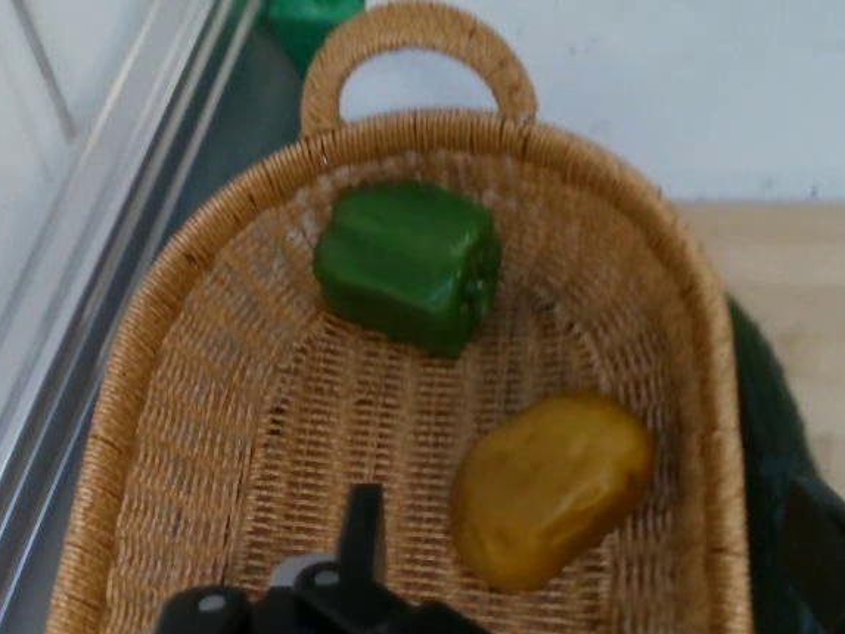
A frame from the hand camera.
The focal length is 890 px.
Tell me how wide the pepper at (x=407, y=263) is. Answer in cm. Close to 8.6 cm.
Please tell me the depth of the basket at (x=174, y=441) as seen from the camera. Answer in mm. 419 mm.
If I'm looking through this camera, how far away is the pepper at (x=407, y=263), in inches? The camera is 15.3 in from the pepper at (x=407, y=263).
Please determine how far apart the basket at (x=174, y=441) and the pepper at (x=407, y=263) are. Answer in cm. approx 13.9 cm
